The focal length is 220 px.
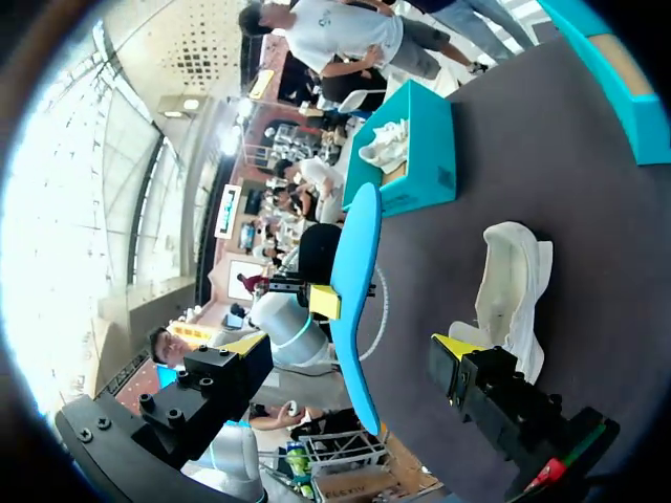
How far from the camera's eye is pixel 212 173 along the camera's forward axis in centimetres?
539.4

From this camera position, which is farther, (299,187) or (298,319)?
(299,187)

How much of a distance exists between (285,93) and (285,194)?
12.914ft

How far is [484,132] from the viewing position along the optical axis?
1.166 feet

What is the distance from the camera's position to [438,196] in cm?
44.3

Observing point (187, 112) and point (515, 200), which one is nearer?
point (515, 200)

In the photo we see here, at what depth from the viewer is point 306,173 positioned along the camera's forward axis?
2.223 meters

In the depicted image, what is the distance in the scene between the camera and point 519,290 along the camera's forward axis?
0.837 ft

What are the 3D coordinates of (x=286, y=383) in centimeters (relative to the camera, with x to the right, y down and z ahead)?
(-28.3, 55.3, 83.4)

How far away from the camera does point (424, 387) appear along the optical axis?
0.435 m

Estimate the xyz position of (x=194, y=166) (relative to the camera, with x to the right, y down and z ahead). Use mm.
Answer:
(-4445, -2611, 4721)

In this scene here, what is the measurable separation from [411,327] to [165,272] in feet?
23.175

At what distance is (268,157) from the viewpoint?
5.712m

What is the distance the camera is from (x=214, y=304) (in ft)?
18.910

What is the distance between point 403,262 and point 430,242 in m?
0.118

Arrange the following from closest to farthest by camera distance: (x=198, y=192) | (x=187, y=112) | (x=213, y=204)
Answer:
(x=187, y=112) → (x=198, y=192) → (x=213, y=204)

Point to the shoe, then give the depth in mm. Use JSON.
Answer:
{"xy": [514, 293], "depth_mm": 266}

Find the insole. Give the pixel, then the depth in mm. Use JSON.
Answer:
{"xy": [356, 304], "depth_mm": 159}

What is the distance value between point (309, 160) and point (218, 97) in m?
4.995
